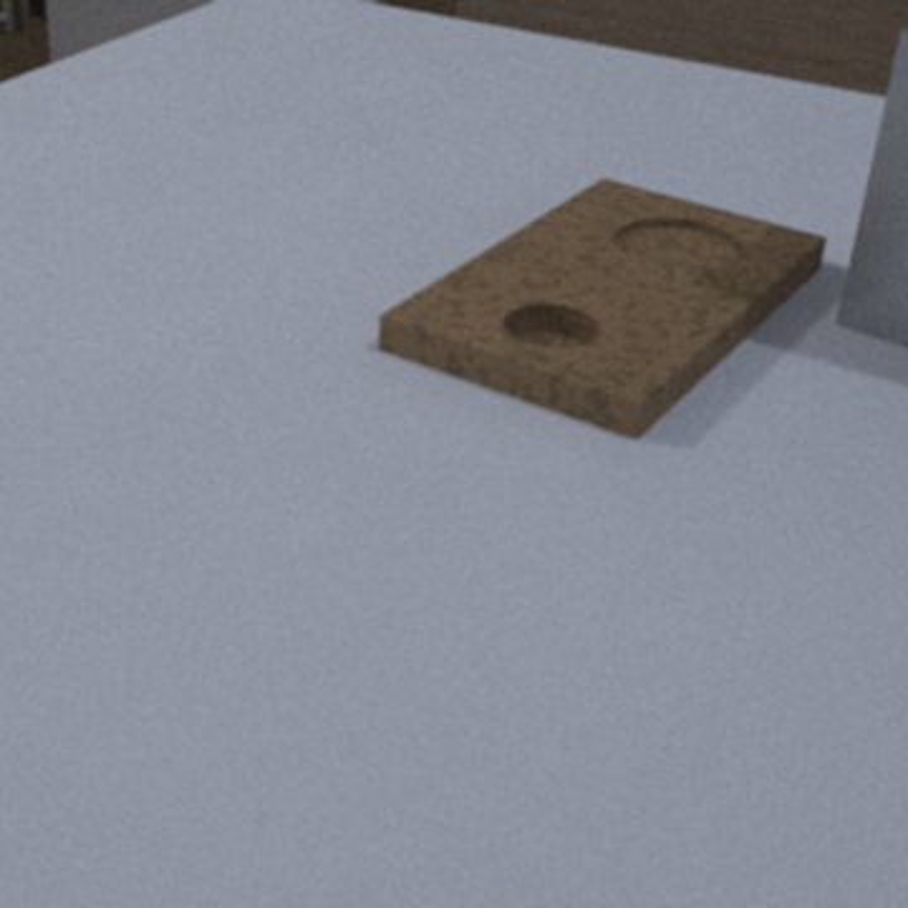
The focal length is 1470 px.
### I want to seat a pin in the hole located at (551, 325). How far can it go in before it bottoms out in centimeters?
0.8

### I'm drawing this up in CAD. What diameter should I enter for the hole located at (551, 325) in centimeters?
2.5

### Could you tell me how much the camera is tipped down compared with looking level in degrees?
31

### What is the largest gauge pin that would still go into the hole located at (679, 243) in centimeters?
3.7

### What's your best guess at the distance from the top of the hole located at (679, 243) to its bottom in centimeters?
0.3

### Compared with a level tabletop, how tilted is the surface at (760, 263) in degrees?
0

